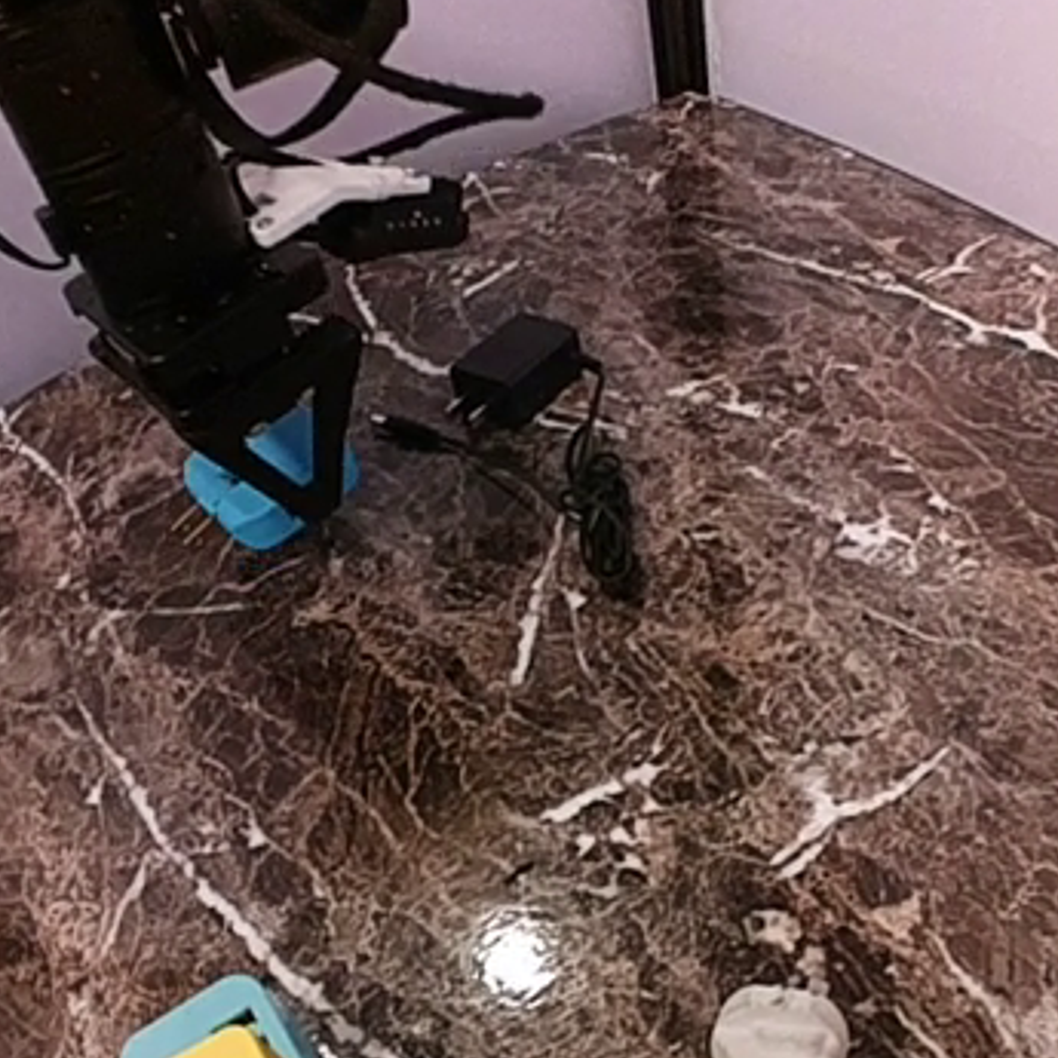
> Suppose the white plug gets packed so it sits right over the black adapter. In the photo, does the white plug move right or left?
Left
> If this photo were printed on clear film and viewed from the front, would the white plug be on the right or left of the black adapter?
Right
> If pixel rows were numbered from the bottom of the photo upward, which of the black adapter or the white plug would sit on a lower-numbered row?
The white plug
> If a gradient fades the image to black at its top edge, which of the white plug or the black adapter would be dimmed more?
The black adapter
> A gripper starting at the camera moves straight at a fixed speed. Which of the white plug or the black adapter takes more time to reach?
The black adapter
